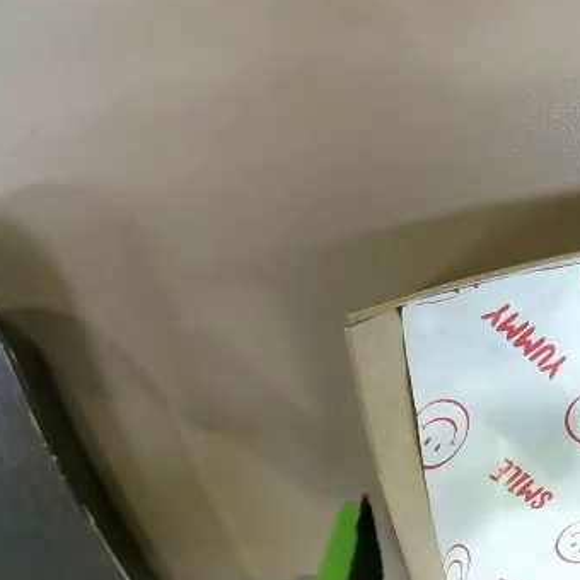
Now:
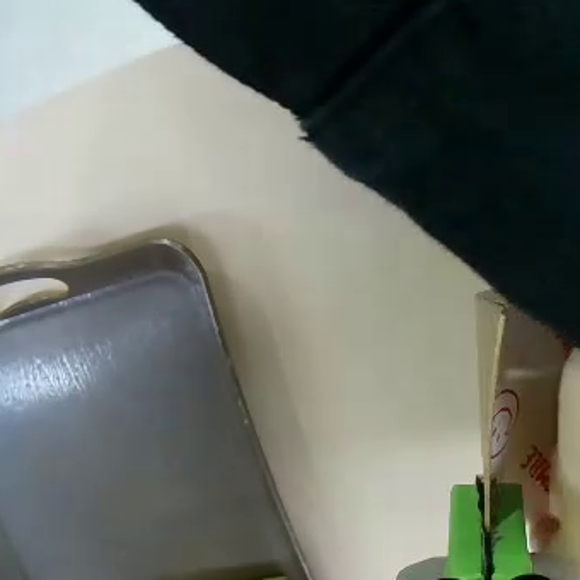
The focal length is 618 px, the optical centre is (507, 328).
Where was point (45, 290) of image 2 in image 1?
out of view
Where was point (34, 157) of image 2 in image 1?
out of view
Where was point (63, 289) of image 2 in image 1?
out of view
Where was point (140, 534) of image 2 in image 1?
out of view
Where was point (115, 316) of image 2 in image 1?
out of view
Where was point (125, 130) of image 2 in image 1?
out of view
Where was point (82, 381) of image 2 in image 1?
out of view
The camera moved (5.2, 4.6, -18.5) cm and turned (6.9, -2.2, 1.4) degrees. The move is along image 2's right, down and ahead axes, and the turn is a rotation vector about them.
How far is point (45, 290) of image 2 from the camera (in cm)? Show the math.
Same point in image 1: out of view, so can't triangulate
Estimated depth ≈ 30.3 cm
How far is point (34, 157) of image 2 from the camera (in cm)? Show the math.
Same point in image 1: out of view, so can't triangulate
Estimated depth ≈ 28.5 cm
